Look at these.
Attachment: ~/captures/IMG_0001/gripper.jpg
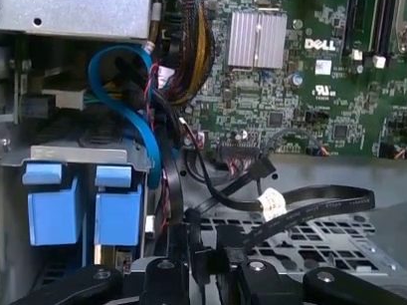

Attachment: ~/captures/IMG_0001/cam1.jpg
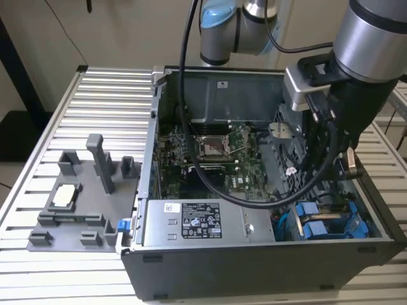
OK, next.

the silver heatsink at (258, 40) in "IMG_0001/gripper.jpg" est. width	0.04 metres
